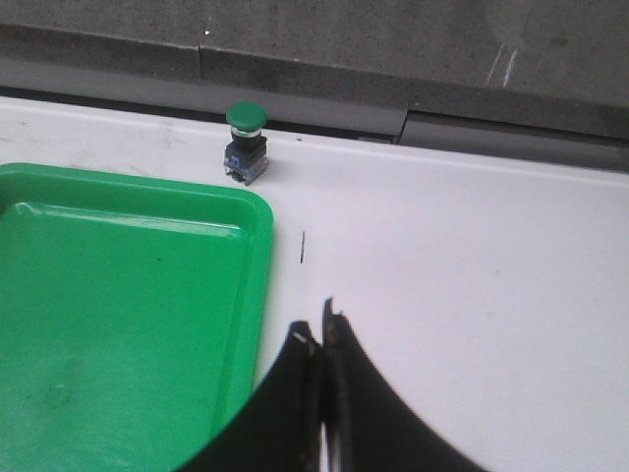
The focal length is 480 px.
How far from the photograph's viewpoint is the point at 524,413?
1.230ft

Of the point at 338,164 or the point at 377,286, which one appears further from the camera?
the point at 338,164

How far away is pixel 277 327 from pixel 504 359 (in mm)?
190

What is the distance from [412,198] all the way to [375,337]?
174 millimetres

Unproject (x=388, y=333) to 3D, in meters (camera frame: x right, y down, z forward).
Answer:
(0.064, 0.091, 0.405)

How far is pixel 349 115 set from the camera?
550 millimetres

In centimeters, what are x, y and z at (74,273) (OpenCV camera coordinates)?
(-19.5, 4.1, 40.1)

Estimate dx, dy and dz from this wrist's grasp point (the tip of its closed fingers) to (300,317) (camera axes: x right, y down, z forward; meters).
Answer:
(-0.012, 0.045, 0.287)

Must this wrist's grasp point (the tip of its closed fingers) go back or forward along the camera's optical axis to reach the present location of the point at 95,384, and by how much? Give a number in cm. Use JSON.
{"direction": "forward", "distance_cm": 22.9}

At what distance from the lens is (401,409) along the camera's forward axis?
0.248ft

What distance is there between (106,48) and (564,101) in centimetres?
46.5

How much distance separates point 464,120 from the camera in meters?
0.546

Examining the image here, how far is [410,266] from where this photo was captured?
0.454 meters

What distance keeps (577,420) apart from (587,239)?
0.205m

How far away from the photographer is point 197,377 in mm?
358

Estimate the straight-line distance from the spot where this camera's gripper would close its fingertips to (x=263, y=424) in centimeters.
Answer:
4.6

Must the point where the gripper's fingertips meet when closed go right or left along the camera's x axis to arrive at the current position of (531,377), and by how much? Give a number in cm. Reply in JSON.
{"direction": "right", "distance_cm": 17.5}

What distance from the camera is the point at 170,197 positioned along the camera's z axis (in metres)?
0.437

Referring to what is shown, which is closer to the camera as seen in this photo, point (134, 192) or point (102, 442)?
point (102, 442)

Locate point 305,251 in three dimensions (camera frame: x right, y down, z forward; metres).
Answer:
(-0.006, 0.025, 0.450)

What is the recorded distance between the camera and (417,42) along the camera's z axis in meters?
0.540

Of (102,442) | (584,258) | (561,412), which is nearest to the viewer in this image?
(102,442)

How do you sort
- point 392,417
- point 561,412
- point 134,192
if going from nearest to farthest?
point 392,417 → point 561,412 → point 134,192

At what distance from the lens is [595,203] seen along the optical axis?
545mm

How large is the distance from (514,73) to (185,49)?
0.344m

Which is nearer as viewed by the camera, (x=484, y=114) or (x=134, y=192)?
(x=134, y=192)

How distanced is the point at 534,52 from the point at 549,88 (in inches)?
2.86
